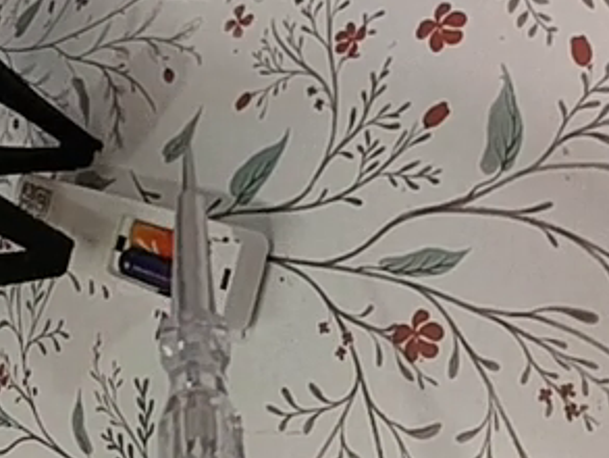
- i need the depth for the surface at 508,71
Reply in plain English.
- I'd estimate 20.1 cm.
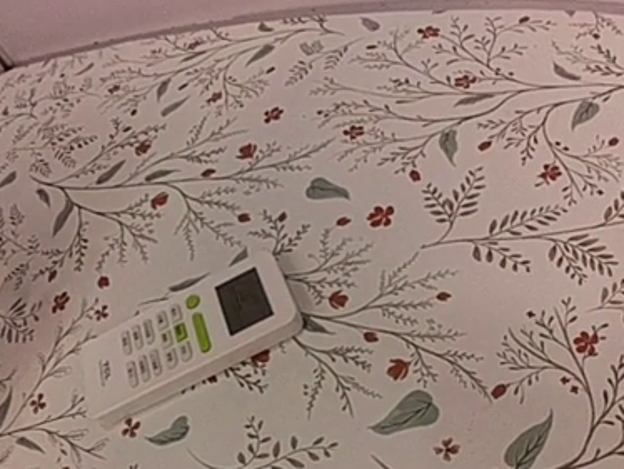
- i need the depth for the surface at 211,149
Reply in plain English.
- I'd estimate 43.2 cm.
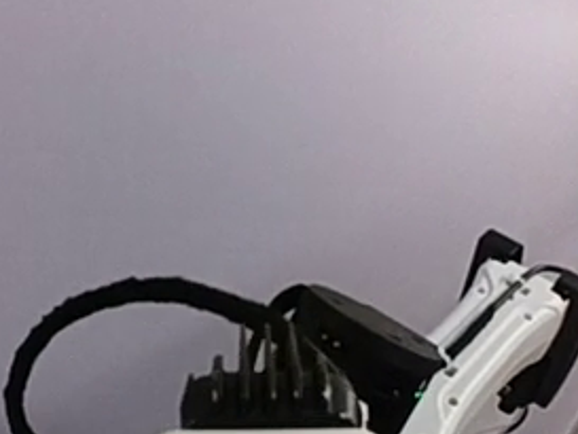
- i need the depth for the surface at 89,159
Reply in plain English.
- I'd estimate 70.3 cm.
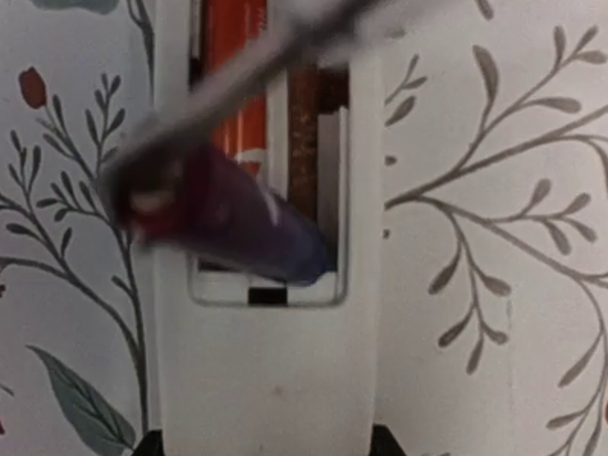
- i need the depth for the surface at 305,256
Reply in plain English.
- I'd estimate 7.0 cm.
